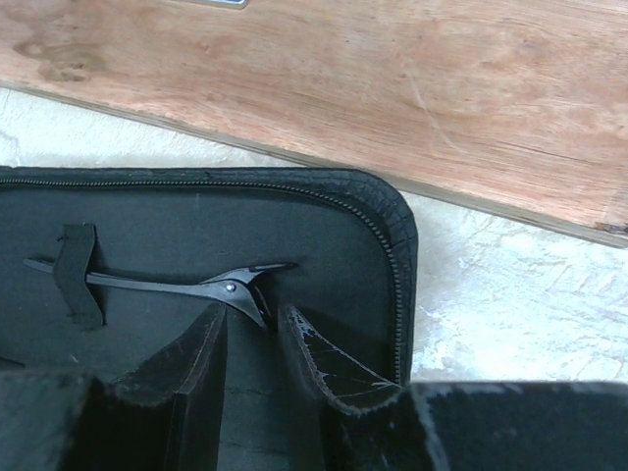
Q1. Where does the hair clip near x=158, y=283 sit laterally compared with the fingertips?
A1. left 3.8 centimetres

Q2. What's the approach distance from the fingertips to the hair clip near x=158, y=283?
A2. 2.2 centimetres

